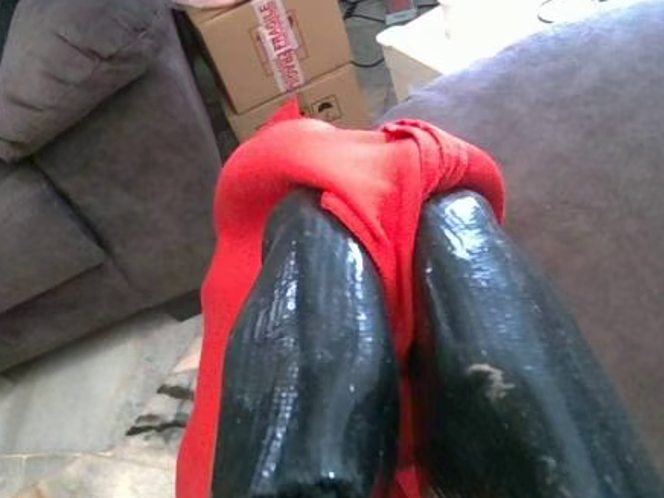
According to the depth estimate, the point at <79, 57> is 25.9 inches from the camera.
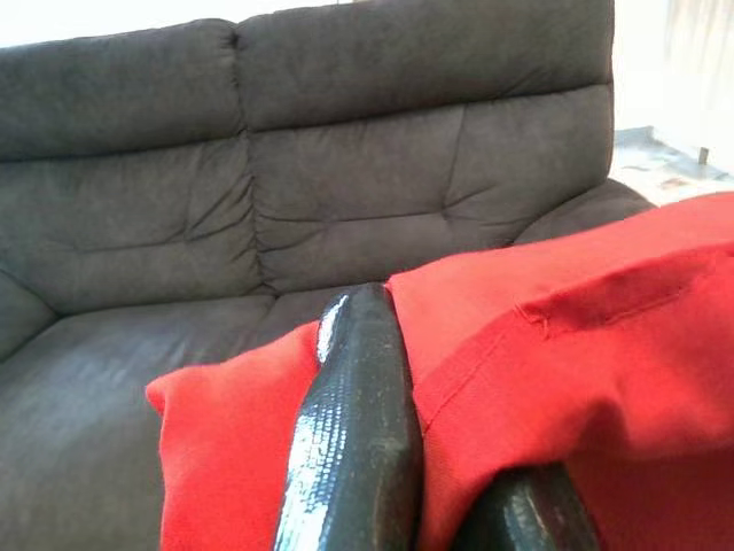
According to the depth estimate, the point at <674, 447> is 2.4 inches from the camera.
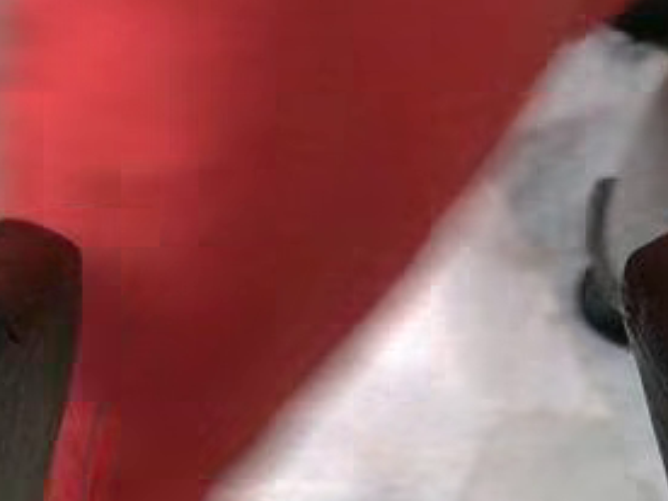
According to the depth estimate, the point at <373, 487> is 26.2 inches from the camera.
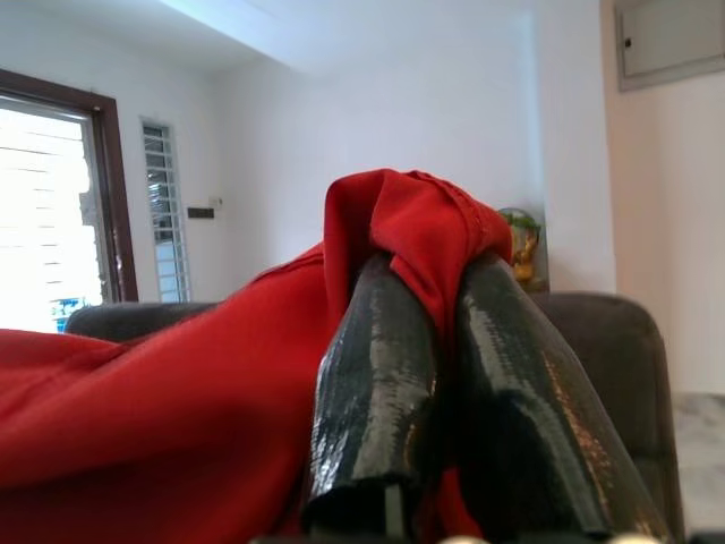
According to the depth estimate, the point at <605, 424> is 2.4 inches from the camera.
